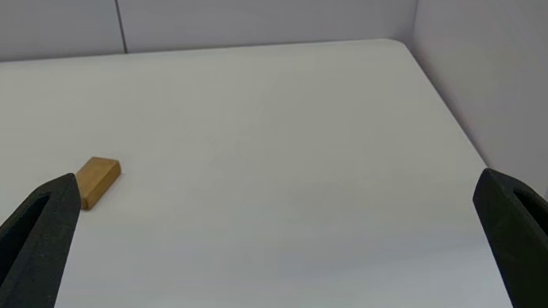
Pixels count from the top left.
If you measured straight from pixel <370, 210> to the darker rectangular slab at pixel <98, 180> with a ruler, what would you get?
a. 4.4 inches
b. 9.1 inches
b.
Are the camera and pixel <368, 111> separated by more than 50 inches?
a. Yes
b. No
b.
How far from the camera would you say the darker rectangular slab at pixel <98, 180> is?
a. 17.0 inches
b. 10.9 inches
a.
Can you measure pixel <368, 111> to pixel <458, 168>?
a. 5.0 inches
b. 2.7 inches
a.
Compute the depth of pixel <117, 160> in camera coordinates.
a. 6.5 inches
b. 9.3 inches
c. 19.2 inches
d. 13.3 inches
c.
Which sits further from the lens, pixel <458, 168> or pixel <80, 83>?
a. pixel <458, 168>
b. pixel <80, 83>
b.
